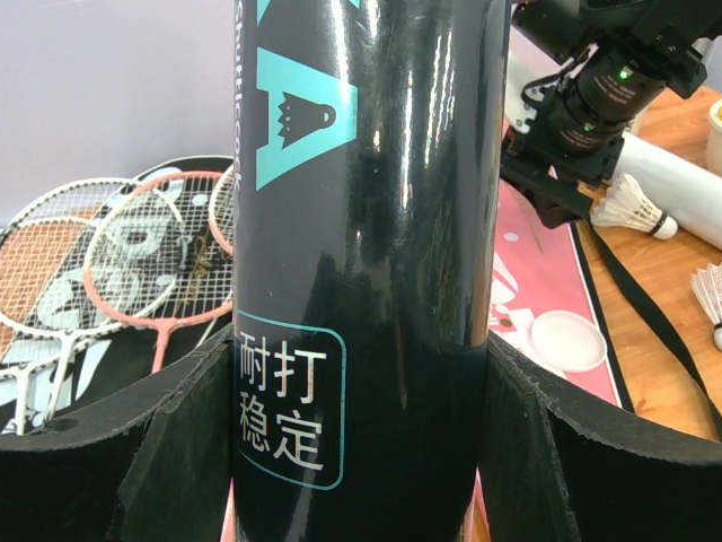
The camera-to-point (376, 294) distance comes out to 92 mm.
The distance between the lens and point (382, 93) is 87 mm.
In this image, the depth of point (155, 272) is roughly 536 mm.
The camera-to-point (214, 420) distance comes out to 107 mm.
